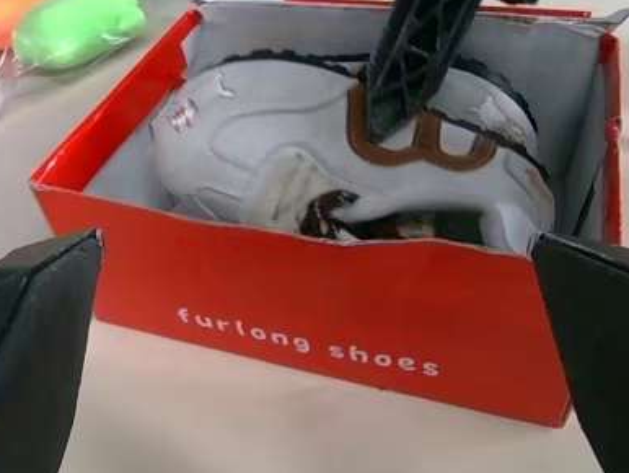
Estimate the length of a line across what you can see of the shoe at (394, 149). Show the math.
True size ≈ 14.9 cm
Edges: (151, 130), (536, 160)
Apparent size = √((536 − 151)² + (160 − 130)²) = 386 px
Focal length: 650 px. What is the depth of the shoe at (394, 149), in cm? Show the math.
Depth = focal length × true size / apparent size = 650 × 14.9 / 386 = 25.1 cm
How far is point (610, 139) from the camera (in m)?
0.213
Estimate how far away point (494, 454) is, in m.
0.211
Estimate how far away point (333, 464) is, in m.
0.217
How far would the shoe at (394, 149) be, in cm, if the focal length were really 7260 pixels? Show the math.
Depth = focal length × true size / apparent size = 7260 × 14.9 / 386 = 280.2 cm
